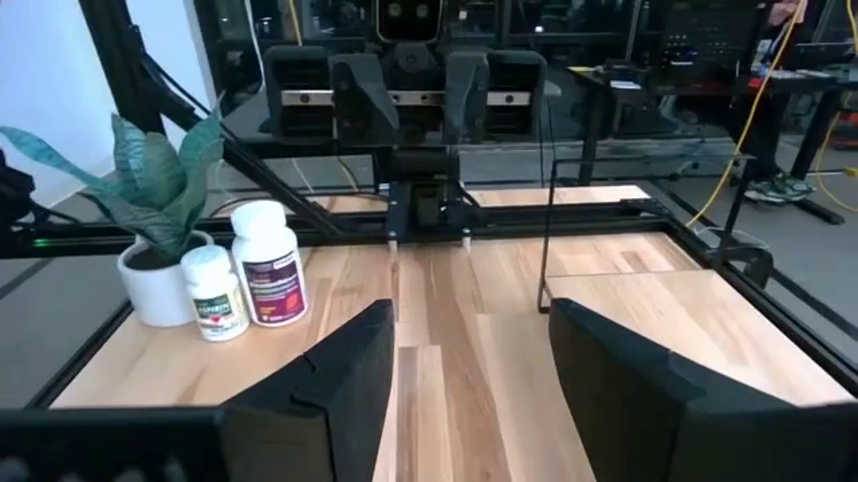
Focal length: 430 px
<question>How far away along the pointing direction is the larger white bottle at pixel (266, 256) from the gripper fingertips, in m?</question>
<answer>0.306 metres</answer>
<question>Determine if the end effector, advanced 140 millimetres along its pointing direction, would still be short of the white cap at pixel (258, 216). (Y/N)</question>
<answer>Y</answer>
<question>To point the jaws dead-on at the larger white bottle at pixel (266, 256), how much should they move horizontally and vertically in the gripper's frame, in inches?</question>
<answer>left 7.2 inches; down 4.3 inches</answer>
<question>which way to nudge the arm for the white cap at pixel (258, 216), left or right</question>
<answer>left</answer>
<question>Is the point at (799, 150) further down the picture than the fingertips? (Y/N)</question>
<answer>N</answer>
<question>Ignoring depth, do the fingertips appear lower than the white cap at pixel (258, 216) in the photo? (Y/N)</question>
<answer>Y</answer>
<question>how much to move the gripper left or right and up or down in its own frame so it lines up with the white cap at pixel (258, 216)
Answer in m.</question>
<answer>left 0.191 metres; down 0.072 metres</answer>
